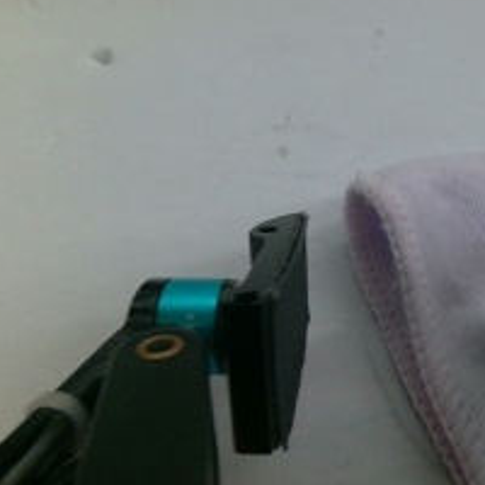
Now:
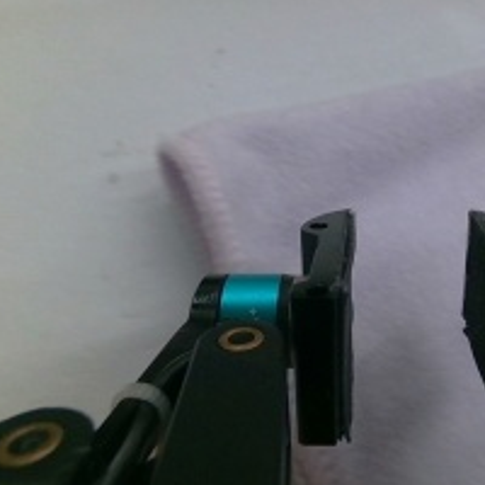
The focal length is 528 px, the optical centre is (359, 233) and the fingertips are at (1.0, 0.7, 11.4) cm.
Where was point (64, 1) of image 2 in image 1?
out of view
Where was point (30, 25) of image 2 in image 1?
[204, 0]
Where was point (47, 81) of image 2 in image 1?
[220, 54]
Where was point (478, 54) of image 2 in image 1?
out of view
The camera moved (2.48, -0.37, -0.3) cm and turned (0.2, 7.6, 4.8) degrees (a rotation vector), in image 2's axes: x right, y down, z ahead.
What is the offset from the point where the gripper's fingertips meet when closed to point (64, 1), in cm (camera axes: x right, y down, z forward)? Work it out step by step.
Match in image 1: out of view, so can't triangulate
Estimated depth ≈ 17.3 cm
Right of the camera ≈ -9.8 cm
Down from the camera ≈ -7.7 cm
From the fingertips = (right, down, depth) - fingertips = (-9.8, -7.7, 17.3) - (1.0, 0.7, 11.4) = (-10.8, -8.4, 5.9) cm
If I closed now, would that point be between the fingertips? no
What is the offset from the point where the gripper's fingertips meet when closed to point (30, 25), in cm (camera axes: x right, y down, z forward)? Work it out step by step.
Match in image 1: (204, 0)
Lens distortion: small
With the camera's turn undone = (204, 0) rotated by (-0.2, -7.6, -4.8) degrees = (104, 8)
Parallax in x = 104 - 30 = 74 px
Pixels from centre = 104 - 359 = -255 px
Depth = (focal length · move right - pixels from centre · move ahead) / parallax = (528 · 2.48 - (-255) · (-0.3)) / 74 = (1309.44 - 76.5) / 74 = 1232.94 / 74 = 16.7 cm
Right of the camera ≈ -10.6 cm
Down from the camera ≈ -6.6 cm
From the fingertips = (right, down, depth) - fingertips = (-10.6, -6.6, 16.7) - (1.0, 0.7, 11.4) = (-11.6, -7.3, 5.3) cm
If I closed now, would that point be between the fingertips? no
